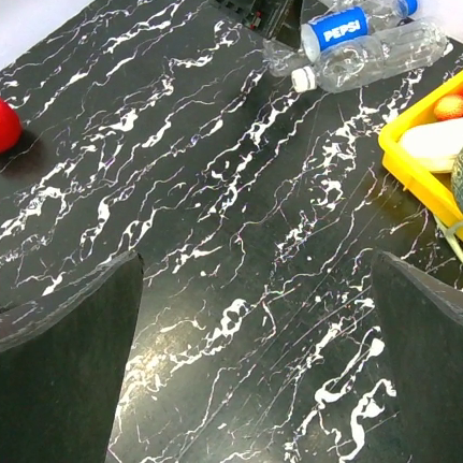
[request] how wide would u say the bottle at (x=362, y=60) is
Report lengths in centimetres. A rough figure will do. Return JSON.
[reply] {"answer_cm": 6}
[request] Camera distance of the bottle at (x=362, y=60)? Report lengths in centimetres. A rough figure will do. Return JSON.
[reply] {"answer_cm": 55}
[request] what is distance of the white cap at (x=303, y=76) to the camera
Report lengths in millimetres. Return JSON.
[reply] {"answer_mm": 557}
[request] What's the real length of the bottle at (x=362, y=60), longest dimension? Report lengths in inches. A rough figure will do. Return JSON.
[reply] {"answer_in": 9}
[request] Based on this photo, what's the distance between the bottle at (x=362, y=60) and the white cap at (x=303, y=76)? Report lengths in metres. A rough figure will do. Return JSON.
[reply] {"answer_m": 0.08}
